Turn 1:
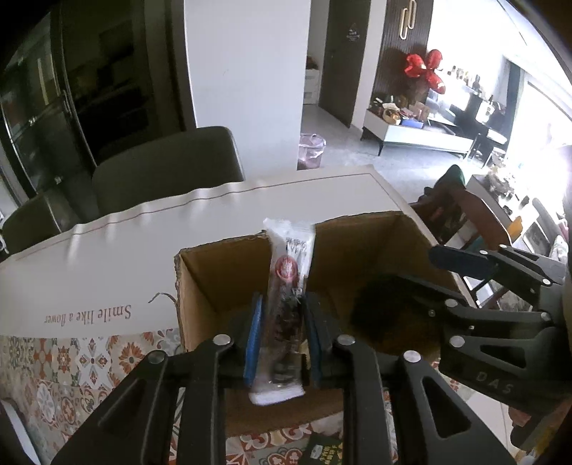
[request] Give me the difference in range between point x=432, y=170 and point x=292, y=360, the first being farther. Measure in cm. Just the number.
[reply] 185.4
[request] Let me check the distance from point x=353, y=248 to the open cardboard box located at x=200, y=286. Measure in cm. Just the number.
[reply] 16.8
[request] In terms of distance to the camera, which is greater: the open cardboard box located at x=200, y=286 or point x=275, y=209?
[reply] point x=275, y=209
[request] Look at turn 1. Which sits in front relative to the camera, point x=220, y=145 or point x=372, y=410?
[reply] point x=372, y=410
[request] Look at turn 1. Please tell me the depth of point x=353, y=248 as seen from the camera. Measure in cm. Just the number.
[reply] 23.5
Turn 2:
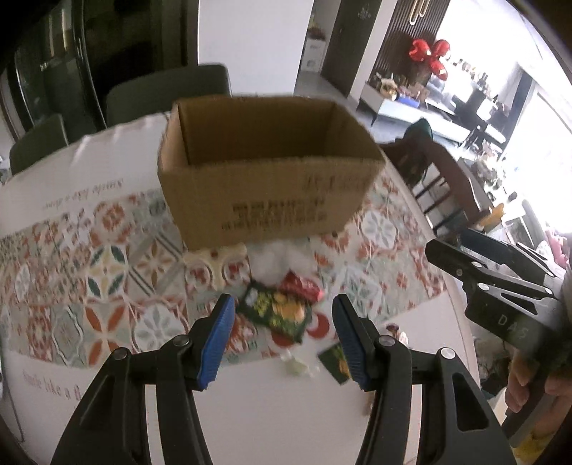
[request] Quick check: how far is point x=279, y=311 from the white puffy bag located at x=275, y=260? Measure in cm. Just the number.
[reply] 7.2
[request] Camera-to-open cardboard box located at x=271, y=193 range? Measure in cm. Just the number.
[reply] 21.3
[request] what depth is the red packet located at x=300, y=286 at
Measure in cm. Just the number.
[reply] 26.9
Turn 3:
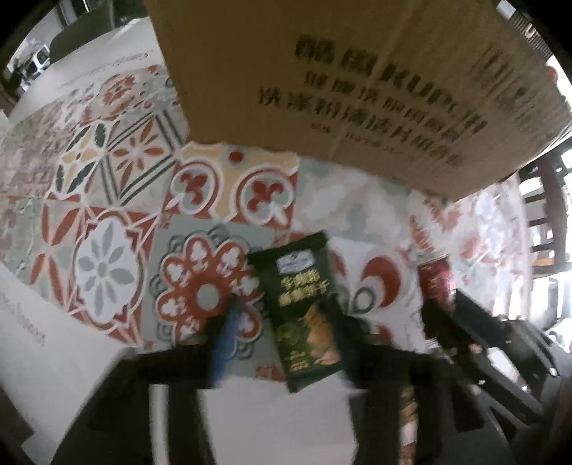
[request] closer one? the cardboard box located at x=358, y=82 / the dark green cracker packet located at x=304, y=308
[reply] cardboard box
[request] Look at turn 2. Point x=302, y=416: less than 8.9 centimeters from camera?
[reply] no
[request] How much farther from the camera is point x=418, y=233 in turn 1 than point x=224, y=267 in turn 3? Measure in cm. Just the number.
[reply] 6.5
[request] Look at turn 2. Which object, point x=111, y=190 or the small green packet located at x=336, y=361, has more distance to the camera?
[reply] point x=111, y=190
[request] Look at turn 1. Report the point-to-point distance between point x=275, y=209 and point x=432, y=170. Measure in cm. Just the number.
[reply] 240.2
